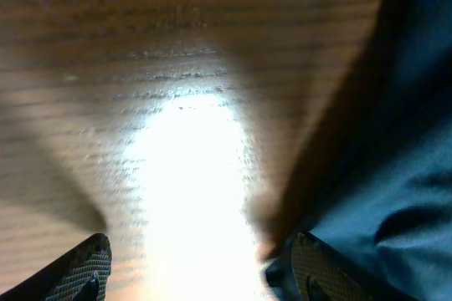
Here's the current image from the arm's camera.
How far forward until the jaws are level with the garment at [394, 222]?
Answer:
About 0.6 centimeters.
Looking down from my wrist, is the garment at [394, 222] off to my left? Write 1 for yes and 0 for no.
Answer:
0
